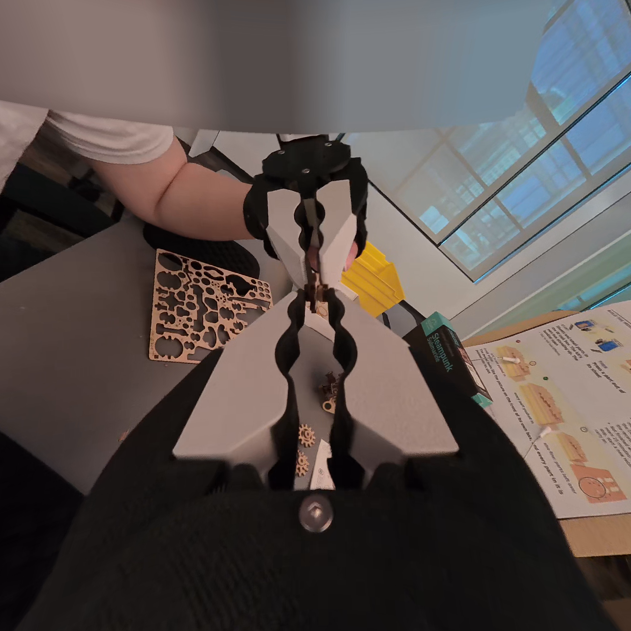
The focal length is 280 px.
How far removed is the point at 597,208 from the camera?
9.038ft

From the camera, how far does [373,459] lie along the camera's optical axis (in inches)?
2.73

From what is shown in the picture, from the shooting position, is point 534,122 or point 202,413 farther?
point 534,122

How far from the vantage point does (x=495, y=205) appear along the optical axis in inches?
113.97

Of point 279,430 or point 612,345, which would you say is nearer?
point 279,430

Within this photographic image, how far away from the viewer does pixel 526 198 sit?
283.4cm

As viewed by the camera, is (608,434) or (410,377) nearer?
(410,377)

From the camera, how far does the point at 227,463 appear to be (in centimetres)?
6.3

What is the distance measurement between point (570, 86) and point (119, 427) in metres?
3.681

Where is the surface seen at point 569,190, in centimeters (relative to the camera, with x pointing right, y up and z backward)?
(253.3, 124.5, -275.9)

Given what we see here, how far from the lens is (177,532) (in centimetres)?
4.8

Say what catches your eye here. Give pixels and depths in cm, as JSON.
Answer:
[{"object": "pale tan wooden sheet", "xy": [202, 307], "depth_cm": 39.7}]

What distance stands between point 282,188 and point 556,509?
456mm

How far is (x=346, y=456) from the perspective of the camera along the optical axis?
36.6 centimetres

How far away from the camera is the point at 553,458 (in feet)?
1.165

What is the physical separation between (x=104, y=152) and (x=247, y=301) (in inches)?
9.81

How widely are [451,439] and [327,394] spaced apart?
14.49 inches

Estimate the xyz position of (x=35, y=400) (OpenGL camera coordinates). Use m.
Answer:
(-0.224, -0.068, -0.230)
